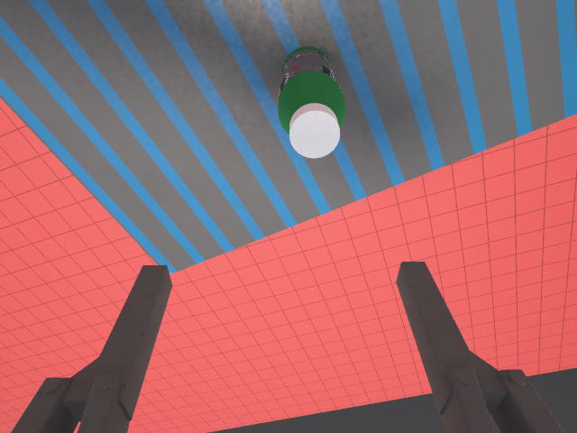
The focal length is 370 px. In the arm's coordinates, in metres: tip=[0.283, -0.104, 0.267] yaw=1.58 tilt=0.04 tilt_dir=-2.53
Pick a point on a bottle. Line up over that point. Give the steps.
Bottle: at (310, 102)
Spot straight below the gripper: (288, 95)
Offset right in the image ≈ 0.014 m
Offset up in the image ≈ 0.033 m
Image right, in the arm's axes = (cos(yaw), sin(yaw)) = (cos(1.58), sin(1.58)) = (-0.009, 1.000)
Image up, in the arm's axes = (-sin(yaw), cos(yaw)) = (-1.000, -0.009)
Move = offset right * image right + offset up * image up = 0.014 * (-0.009, 1.000) + 0.033 * (-1.000, -0.009) = (-0.033, 0.014) m
Target = tip + move = (0.283, -0.104) + (-0.033, 0.014) = (0.250, -0.090) m
Distance to move = sqrt((-0.033)^2 + 0.014^2) = 0.036 m
Lined up already (within 0.02 m)? 0.036 >= 0.02, so no
